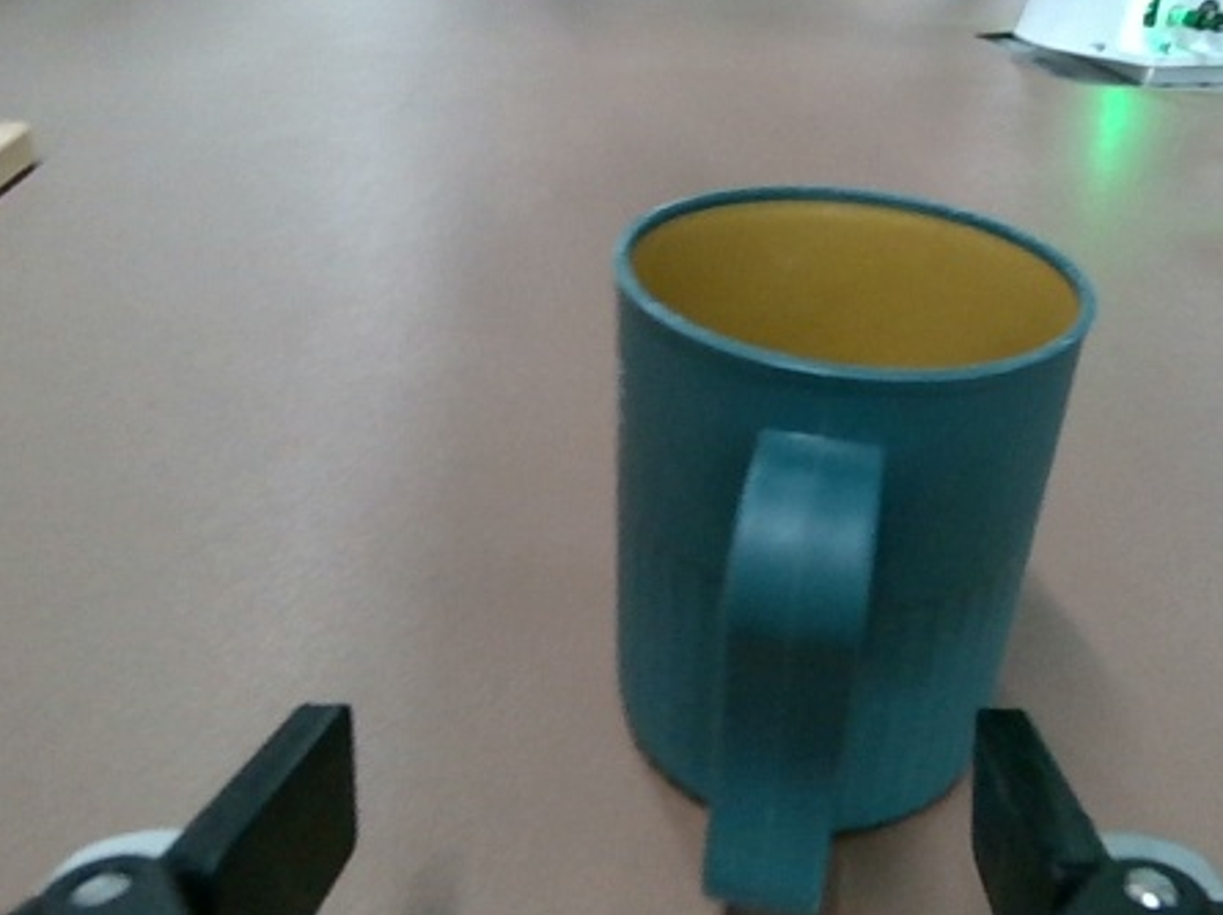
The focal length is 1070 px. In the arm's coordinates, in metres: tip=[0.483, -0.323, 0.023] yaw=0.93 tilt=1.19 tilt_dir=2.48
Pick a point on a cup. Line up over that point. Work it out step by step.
Cup: pixel (842, 482)
Where the gripper would land: (663, 861)
Error right in the picture ≈ 0.023 m
Error up in the picture ≈ -0.002 m
Picture right, in the arm's axes = (cos(yaw), sin(yaw)) = (cos(0.93), sin(0.93)) = (0.598, 0.802)
Picture up, in the arm's axes = (-sin(yaw), cos(yaw)) = (-0.802, 0.598)
Move = error right × picture right + error up × picture up = 0.023 × (0.598, 0.802) + (-0.002) × (-0.802, 0.598) = (0.015, 0.017) m
Goal = tip + move = (0.483, -0.323) + (0.015, 0.017) = (0.498, -0.306) m
Length of the move = √(0.015² + 0.017²) = 0.023 m
Lined up before the move (within 0.02 m)? 0.023 ≥ 0.02, so no
